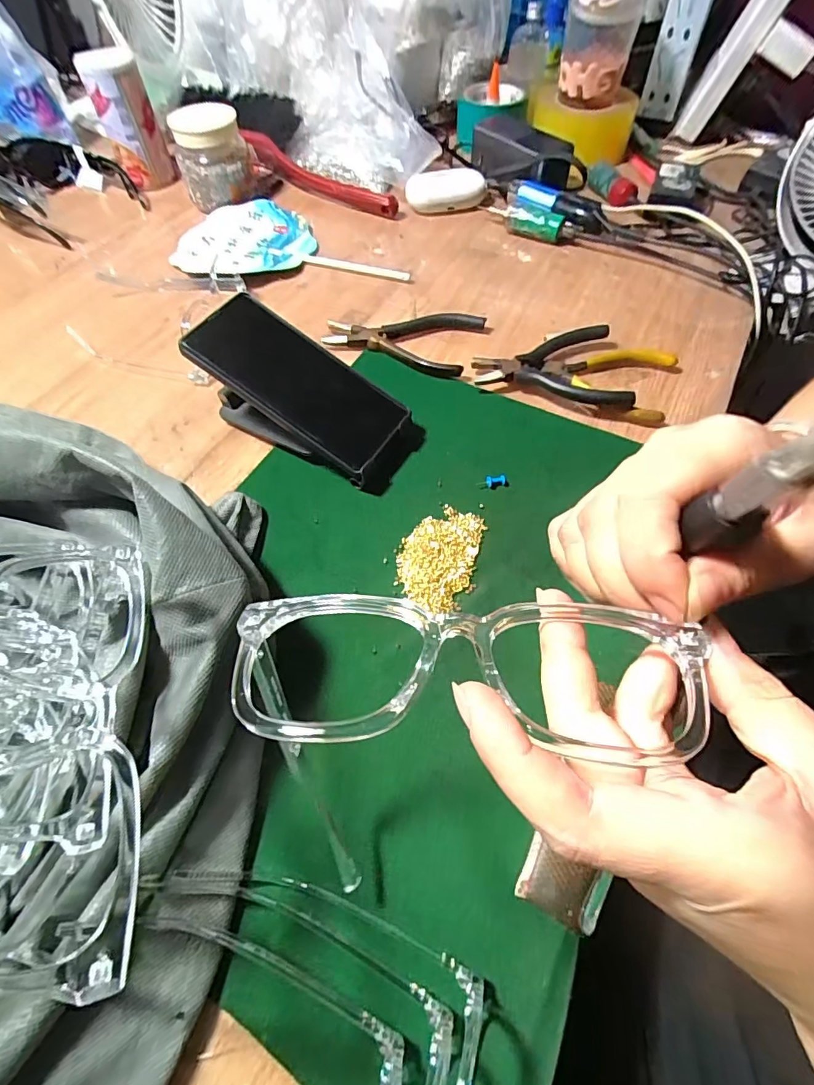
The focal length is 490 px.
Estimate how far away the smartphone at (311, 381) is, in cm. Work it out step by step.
Edges: (200, 322), (401, 464)
True size across the view ≈ 19.8 cm
Apparent size = √((401 − 200)² + (464 − 322)²) = 246 px
Distance from the camera = focal length × true size ÷ apparent size = 490 × 19.8 ÷ 246 = 39.4 cm
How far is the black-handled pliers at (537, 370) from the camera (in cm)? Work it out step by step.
Edges: (474, 381), (635, 393)
True size across the view ≈ 13.8 cm
Apparent size = √((635 − 474)² + (393 − 381)²) = 161 px
Distance from the camera = focal length × true size ÷ apparent size = 490 × 13.8 ÷ 161 = 42.0 cm
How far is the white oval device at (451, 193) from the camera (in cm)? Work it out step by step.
Edges: (404, 196), (486, 185)
True size across the view ≈ 9.9 cm
Apparent size = √((486 − 404)² + (196 − 185)²) = 83 px
Distance from the camera = focal length × true size ÷ apparent size = 490 × 9.9 ÷ 83 = 58.4 cm
